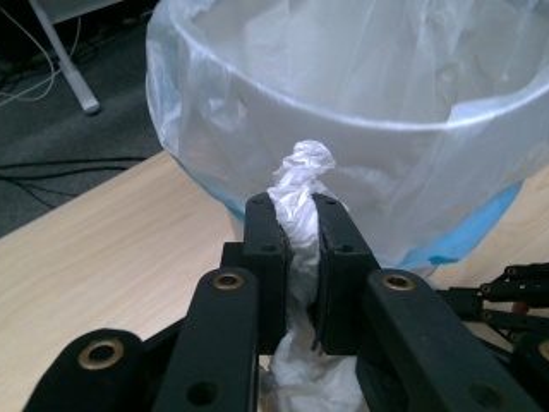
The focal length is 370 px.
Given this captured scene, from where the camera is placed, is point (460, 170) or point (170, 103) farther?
point (170, 103)

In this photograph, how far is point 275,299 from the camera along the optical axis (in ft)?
0.266

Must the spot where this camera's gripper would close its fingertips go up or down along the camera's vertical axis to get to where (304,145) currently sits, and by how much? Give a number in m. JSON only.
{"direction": "up", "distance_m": 0.028}

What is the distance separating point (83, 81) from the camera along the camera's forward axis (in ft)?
5.417

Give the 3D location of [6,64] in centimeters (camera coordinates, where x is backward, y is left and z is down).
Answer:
(-180.3, 135.1, -71.3)

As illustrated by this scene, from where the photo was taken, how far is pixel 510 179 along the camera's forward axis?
0.542 feet

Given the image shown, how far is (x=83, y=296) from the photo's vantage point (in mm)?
361

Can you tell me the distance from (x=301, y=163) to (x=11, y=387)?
13.74 inches

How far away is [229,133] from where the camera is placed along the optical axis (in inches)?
6.81

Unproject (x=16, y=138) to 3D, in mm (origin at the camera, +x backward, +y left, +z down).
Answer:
(-1503, 1081, -284)

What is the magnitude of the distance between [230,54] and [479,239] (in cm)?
20.4

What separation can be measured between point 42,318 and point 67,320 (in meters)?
0.027

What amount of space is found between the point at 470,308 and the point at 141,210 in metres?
0.343

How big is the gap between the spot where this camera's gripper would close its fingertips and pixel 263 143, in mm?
64

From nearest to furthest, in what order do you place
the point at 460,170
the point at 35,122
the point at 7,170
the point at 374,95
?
the point at 460,170 < the point at 374,95 < the point at 7,170 < the point at 35,122

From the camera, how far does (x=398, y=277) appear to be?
7.6 cm

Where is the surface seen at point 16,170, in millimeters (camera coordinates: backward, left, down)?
(-1380, 992, -135)

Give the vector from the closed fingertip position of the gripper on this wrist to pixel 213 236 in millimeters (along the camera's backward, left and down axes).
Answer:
(-287, 71, 25)

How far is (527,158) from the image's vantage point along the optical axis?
0.159 metres

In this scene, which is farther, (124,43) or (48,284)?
(124,43)

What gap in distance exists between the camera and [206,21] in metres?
0.232

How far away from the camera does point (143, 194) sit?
44.2 centimetres

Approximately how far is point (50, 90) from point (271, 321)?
2.031 metres

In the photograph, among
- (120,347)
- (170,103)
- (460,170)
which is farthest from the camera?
(170,103)

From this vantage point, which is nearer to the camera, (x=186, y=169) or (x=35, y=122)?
(x=186, y=169)

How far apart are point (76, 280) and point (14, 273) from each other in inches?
2.85

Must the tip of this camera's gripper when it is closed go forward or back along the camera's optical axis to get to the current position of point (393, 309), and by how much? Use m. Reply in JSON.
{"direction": "back", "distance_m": 0.049}
